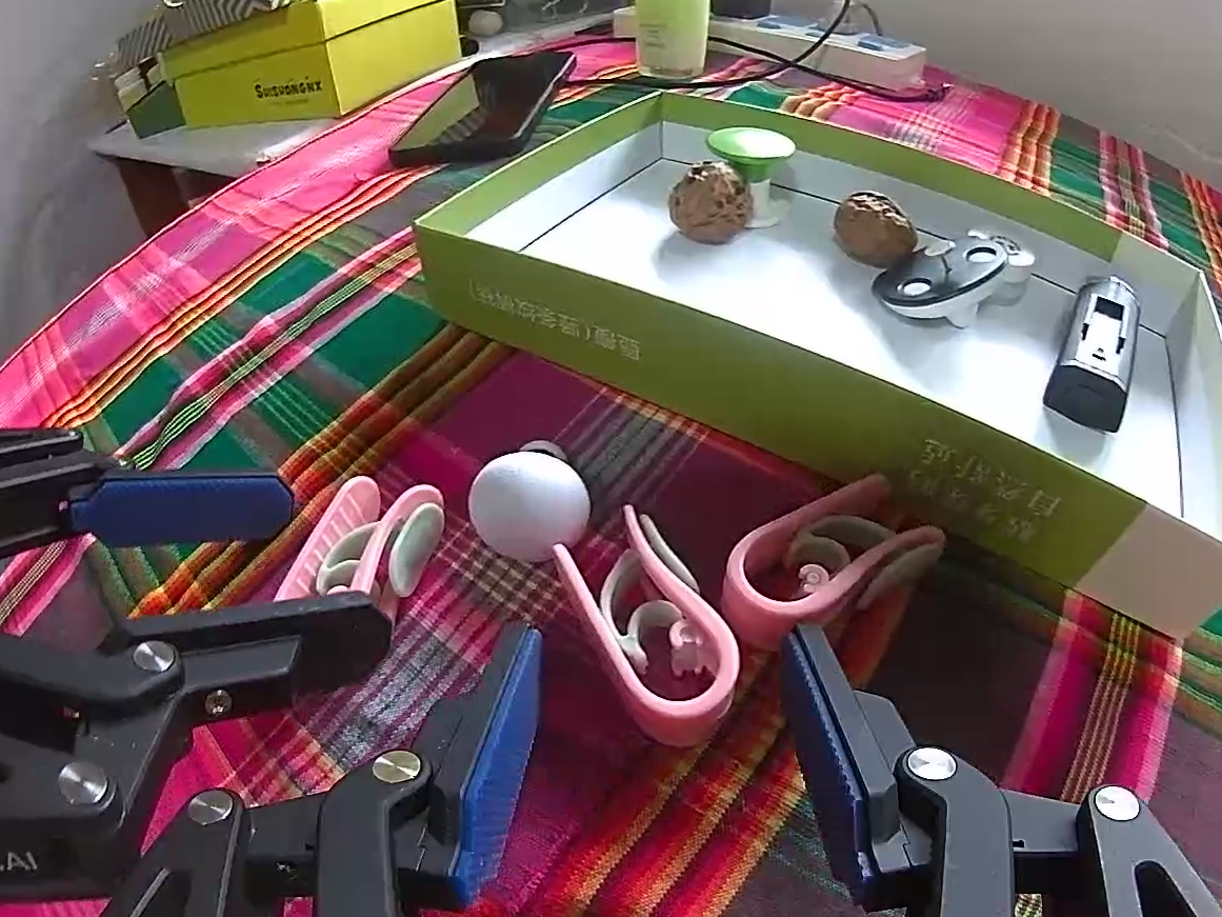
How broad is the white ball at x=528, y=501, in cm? 2.4
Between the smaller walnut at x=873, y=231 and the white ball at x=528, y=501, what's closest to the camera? white ball
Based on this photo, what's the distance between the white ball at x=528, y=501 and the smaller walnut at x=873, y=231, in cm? 15.1
